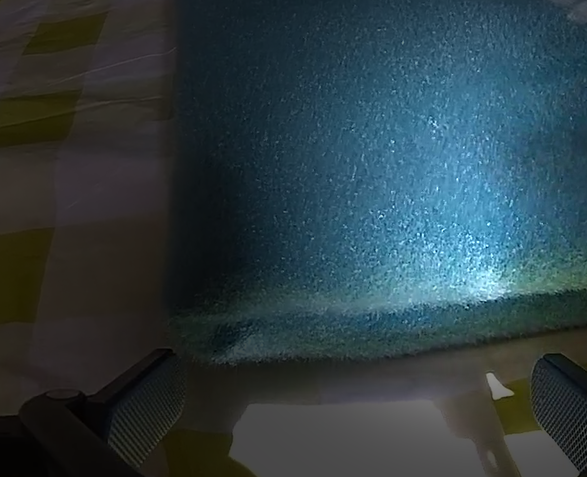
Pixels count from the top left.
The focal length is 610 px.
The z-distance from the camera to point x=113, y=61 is 14 inches.
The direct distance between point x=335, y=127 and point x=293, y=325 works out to 3 inches.
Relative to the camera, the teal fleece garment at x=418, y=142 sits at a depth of 9 inches.
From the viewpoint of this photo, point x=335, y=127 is 9 inches away.
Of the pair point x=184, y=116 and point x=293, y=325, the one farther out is point x=184, y=116.
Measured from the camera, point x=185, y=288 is 8 inches away.
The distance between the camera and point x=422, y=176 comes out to 8 inches.
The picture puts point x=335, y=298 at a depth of 7 inches.
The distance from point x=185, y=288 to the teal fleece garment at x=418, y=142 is 4 inches.
